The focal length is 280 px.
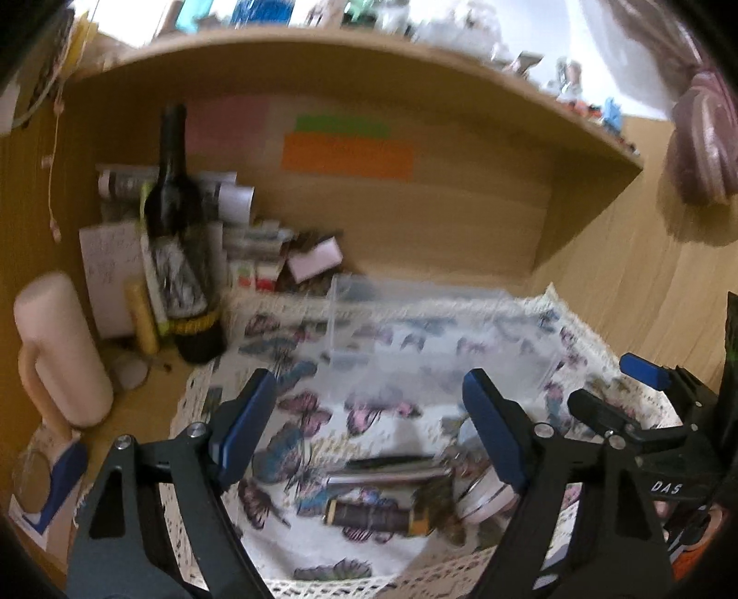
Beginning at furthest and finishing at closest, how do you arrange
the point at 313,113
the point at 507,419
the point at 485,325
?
the point at 485,325
the point at 313,113
the point at 507,419

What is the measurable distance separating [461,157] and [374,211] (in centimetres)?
17.9

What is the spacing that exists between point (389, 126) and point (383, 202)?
12.5cm

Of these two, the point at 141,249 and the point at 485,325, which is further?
the point at 485,325

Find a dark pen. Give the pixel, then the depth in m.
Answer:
(391, 460), 0.214 m

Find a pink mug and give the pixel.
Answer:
[60,350]

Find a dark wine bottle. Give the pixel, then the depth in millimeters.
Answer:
(178,230), 219 millimeters

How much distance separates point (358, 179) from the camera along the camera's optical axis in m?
0.413

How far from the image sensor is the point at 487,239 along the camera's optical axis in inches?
19.86

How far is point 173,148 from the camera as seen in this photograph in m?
0.194

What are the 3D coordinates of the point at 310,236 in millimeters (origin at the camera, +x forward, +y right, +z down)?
(377, -81, -84)

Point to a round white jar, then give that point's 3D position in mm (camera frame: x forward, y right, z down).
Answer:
(484,500), at (152, 82, 145)

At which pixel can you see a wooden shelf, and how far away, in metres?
(369, 73), 0.230 metres

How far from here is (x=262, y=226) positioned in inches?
14.23

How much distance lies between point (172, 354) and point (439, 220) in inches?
18.16

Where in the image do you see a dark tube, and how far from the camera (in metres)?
(374, 513), 0.170 metres

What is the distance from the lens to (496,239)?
508mm

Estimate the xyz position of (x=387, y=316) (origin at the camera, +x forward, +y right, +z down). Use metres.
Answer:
(0.429, 0.028, 0.029)

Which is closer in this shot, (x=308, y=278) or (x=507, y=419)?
(x=507, y=419)

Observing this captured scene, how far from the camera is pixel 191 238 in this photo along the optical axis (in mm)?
232

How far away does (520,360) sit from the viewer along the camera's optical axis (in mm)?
261

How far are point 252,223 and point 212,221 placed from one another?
0.269 feet

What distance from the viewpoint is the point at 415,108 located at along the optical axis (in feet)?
1.206
